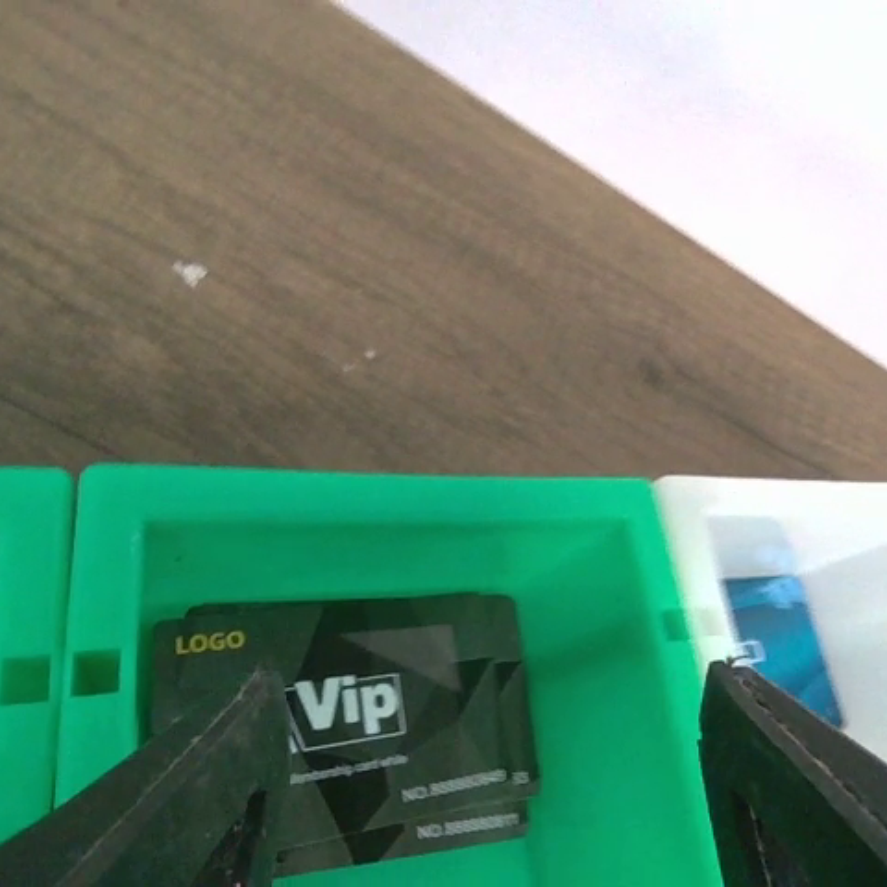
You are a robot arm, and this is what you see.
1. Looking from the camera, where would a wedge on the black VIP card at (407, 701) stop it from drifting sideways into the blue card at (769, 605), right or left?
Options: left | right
right
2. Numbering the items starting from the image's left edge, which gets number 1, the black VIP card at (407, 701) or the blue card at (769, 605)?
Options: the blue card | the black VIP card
the black VIP card
